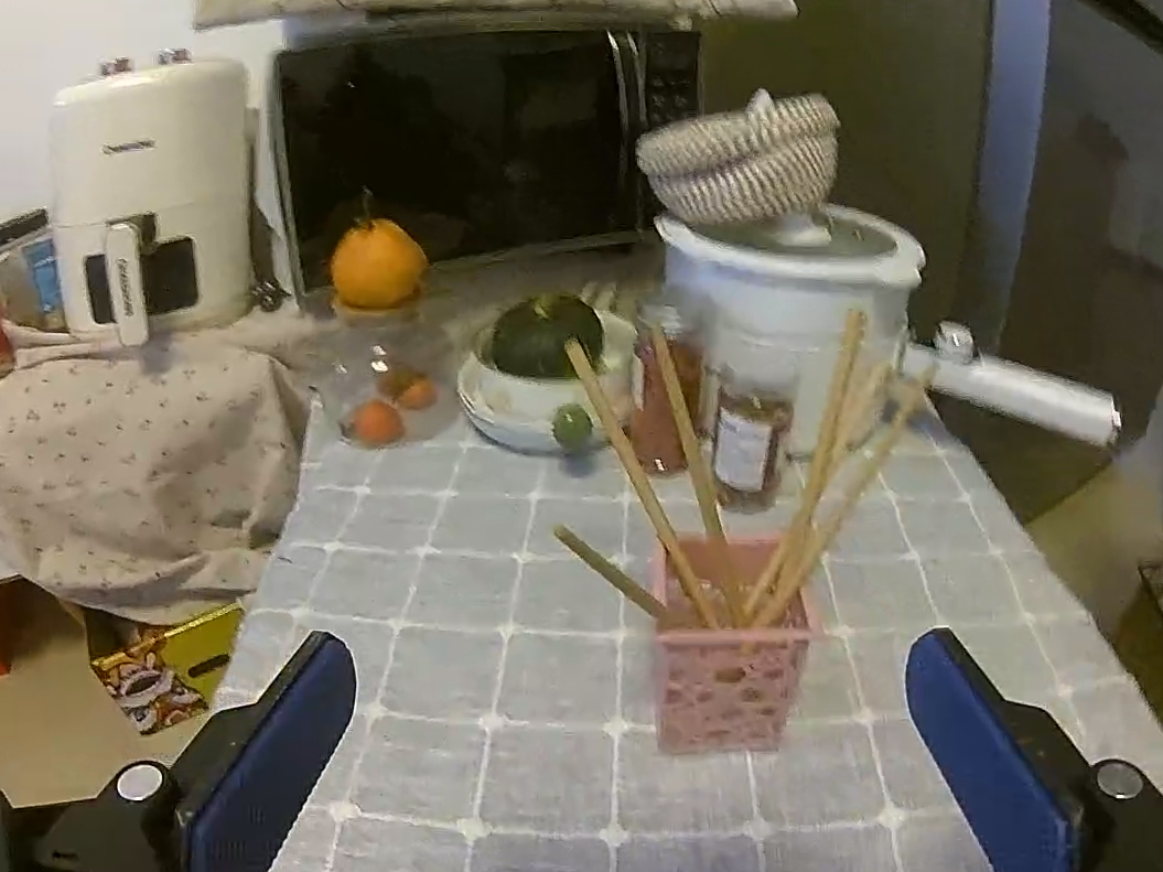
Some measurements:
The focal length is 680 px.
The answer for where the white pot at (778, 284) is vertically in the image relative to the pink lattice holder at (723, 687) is up.
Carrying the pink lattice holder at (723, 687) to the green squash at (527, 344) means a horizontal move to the left in the frame.
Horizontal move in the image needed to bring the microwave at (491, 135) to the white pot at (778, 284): right.
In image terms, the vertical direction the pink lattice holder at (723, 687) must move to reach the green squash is up.
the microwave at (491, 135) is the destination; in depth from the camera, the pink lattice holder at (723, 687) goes farther
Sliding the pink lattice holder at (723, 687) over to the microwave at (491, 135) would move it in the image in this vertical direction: up.
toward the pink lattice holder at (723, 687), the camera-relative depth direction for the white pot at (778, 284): closer
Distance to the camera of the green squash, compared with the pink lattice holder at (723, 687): farther.
